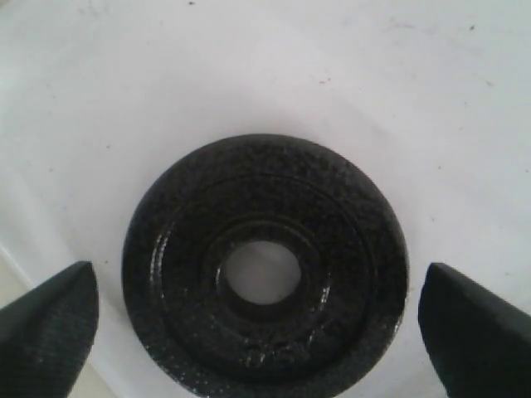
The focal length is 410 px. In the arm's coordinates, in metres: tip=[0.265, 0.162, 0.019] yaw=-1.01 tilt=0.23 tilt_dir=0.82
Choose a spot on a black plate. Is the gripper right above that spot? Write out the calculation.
Black plate: pixel (348, 240)
Where the gripper would land: (265, 264)
Error right in the image ≈ 0.026 m
Error up in the image ≈ 0.013 m
Image right, in the arm's axes = (cos(yaw), sin(yaw)) = (cos(-1.01), sin(-1.01)) = (0.532, -0.847)
Image up, in the arm's axes = (-sin(yaw), cos(yaw)) = (0.847, 0.532)
Move = error right · image right + error up · image up = 0.026 · (0.532, -0.847) + 0.013 · (0.847, 0.532) = (0.025, -0.015) m
New position = tip + move = (0.265, 0.162) + (0.025, -0.015) = (0.290, 0.147) m
Length of the move = √(0.025² + (-0.015)²) = 0.029 m
Lined up (within 0.02 m)? 0.029 ≥ 0.02, so no
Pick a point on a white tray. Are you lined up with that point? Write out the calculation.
White tray: pixel (250, 67)
Where the gripper would land: (265, 264)
Error right in the image ≈ -0.007 m
Error up in the image ≈ 0.067 m
Image right, in the arm's axes = (cos(yaw), sin(yaw)) = (cos(-1.01), sin(-1.01)) = (0.532, -0.847)
Image up, in the arm's axes = (-sin(yaw), cos(yaw)) = (0.847, 0.532)
Move = error right · image right + error up · image up = -0.007 · (0.532, -0.847) + 0.067 · (0.847, 0.532) = (0.053, 0.042) m
New position = tip + move = (0.265, 0.162) + (0.053, 0.042) = (0.318, 0.204) m
Length of the move = √(0.053² + 0.042²) = 0.068 m
Lined up (within 0.02 m)? 0.068 ≥ 0.02, so no
